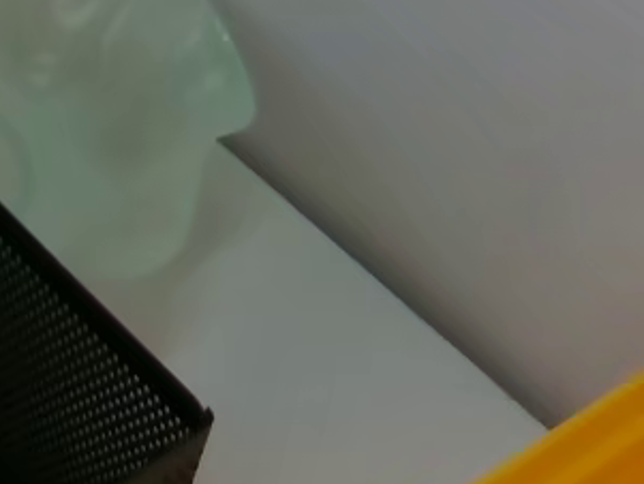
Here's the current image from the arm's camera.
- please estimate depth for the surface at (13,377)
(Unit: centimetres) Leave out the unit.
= 29.7
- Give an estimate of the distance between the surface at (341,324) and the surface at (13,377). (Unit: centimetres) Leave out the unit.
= 14.5
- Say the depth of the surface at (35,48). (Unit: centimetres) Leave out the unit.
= 45.9
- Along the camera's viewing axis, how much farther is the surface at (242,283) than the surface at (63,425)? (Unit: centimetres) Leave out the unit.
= 13.4
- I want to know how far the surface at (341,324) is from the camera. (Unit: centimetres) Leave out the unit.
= 42.2
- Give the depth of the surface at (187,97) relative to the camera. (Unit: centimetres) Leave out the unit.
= 42.1
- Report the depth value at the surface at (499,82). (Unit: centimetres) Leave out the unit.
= 37.2
